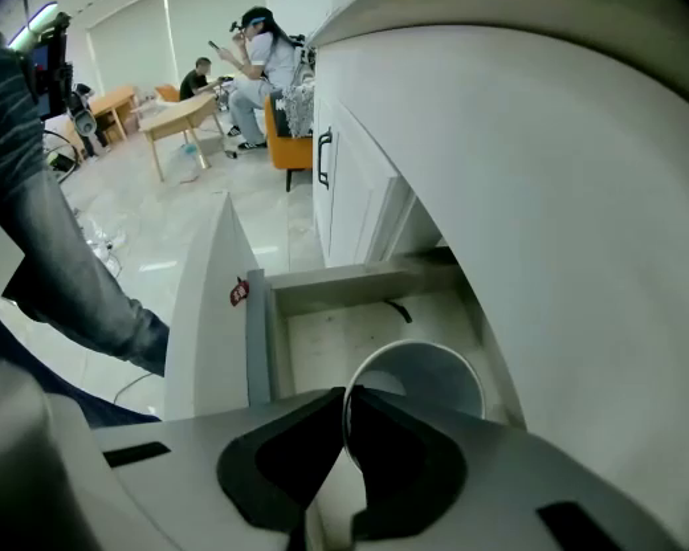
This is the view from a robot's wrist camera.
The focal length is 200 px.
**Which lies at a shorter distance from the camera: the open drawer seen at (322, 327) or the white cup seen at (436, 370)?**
That's the white cup.

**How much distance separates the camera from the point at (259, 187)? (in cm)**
It's 113.8 centimeters away.

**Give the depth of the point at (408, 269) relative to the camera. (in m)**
Maybe 0.179 meters.

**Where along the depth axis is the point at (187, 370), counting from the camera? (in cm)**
Somewhere near 5.9 centimeters.

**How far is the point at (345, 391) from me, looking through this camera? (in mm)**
Depth: 76 millimeters.

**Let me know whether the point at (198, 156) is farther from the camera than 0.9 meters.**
yes

